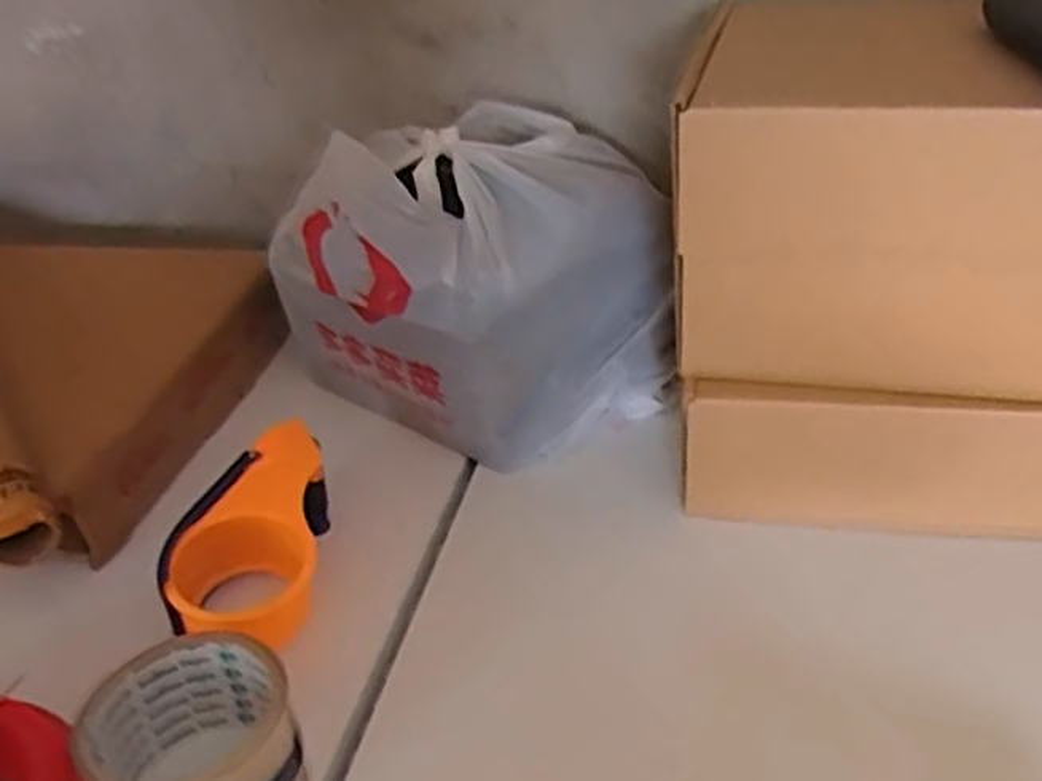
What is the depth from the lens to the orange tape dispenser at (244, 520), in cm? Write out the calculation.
Edges: (293, 418), (241, 634)
True size parallel to the image plane ≈ 12.5 cm
Size in pixels = √((293 - 241)² + (634 - 418)²) = 222 px
Focal length ≈ 990 px
Depth = focal length · true size / size in pixels = 990 · 12.5 / 222 = 55.7 cm
